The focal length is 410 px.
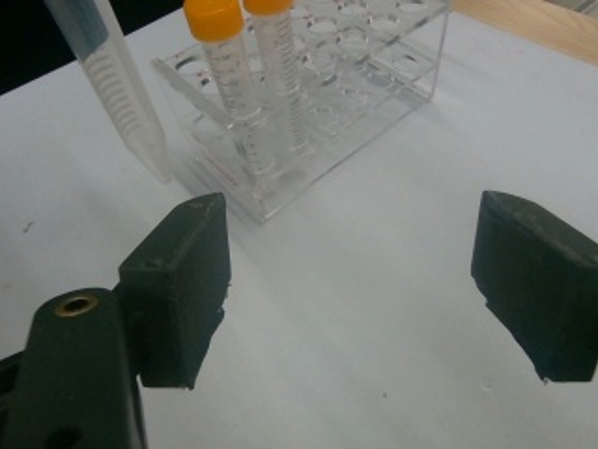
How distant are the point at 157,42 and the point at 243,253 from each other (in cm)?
24.6

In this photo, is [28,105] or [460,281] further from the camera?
[28,105]

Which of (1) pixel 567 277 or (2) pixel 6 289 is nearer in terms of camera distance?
(1) pixel 567 277

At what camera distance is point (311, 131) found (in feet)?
0.75

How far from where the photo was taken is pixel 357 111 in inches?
9.56

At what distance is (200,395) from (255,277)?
6.3 centimetres

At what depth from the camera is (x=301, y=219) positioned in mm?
240

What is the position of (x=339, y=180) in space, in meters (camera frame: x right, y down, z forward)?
(0.025, -0.027, 0.253)

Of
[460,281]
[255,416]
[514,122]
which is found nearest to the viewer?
[255,416]

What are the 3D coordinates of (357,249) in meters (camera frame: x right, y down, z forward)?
(0.033, 0.014, 0.224)

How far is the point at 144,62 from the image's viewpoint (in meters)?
0.35

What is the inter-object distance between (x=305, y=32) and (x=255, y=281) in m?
0.14

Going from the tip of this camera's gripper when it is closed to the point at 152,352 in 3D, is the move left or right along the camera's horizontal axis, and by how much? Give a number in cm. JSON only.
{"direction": "left", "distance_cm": 4.2}

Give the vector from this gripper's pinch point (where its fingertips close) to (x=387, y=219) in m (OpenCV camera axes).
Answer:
(0.036, -0.009, 0.121)

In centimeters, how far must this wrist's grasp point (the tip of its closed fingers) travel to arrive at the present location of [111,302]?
6.3

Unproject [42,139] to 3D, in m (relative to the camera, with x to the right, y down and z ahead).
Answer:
(-0.188, -0.063, 0.308)

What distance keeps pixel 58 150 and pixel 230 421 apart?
0.758 ft

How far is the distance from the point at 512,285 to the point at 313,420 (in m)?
0.12

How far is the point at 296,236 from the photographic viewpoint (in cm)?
23.3

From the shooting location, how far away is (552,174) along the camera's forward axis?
0.24 meters

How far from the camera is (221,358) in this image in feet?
0.65

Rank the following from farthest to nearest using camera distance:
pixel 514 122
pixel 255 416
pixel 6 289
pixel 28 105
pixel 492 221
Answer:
pixel 28 105 > pixel 514 122 > pixel 6 289 > pixel 255 416 > pixel 492 221

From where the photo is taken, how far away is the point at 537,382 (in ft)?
0.57

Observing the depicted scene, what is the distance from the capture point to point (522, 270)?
8.1cm

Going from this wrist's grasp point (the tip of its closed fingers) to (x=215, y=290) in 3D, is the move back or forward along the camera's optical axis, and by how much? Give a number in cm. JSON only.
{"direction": "back", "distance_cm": 2.1}

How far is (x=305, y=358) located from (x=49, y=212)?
0.625 ft

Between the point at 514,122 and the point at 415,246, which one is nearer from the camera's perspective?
the point at 415,246
